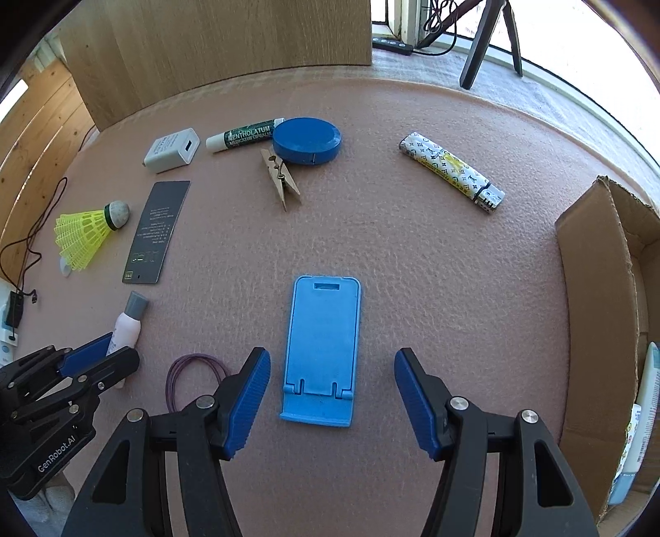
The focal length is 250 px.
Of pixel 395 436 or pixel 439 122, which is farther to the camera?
pixel 439 122

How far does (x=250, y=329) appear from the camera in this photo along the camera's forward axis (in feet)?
0.46

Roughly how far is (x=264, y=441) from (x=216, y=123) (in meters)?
0.28

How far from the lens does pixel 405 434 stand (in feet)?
0.38

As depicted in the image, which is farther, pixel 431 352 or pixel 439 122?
pixel 439 122

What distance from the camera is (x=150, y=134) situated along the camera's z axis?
22.9cm

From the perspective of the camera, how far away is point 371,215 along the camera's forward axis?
0.15 meters

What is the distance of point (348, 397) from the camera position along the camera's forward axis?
120mm

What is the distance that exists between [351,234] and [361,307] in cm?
4.5

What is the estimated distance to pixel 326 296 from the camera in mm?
136

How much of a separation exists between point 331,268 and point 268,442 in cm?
10.6

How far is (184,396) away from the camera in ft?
0.43

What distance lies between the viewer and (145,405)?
131 mm

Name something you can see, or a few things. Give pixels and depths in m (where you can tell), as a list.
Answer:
- cardboard box (593, 314)
- light blue phone stand (324, 351): 0.127 m

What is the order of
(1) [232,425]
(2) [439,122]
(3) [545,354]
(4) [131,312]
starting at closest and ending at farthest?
(1) [232,425], (3) [545,354], (4) [131,312], (2) [439,122]

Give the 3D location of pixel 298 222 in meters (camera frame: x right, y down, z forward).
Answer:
(-0.021, -0.040, 0.156)

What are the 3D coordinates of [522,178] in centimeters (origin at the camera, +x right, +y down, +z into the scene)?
(15.8, -8.9, 15.2)
